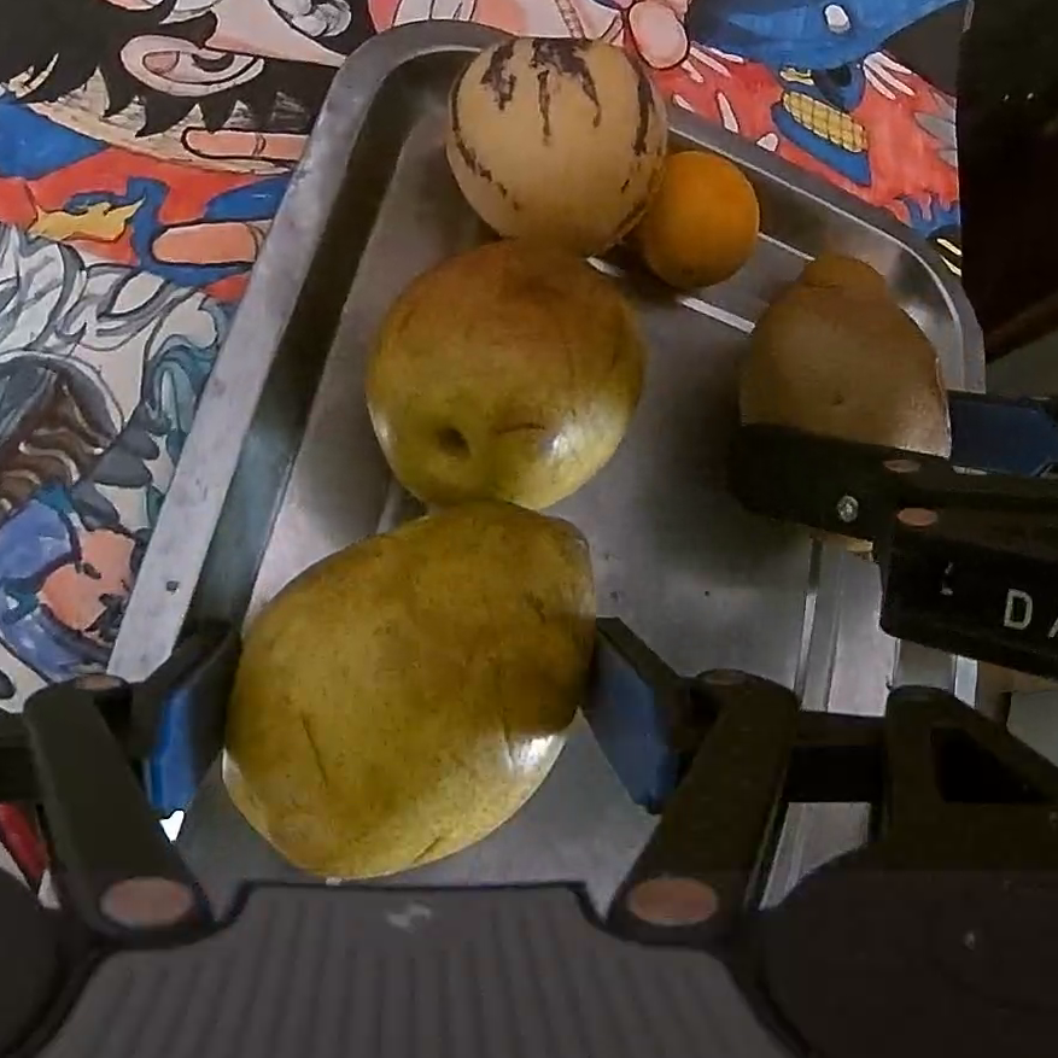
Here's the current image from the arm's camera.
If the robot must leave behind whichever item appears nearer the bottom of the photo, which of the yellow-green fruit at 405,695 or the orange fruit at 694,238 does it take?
the orange fruit

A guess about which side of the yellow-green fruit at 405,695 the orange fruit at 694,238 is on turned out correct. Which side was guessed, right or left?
right

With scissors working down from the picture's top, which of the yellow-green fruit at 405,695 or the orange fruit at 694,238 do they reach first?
the orange fruit

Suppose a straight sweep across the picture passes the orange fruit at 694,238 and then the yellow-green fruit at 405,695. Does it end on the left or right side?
left

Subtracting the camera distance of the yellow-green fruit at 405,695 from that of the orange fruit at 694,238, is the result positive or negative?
positive

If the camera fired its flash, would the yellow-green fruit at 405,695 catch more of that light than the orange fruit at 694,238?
yes

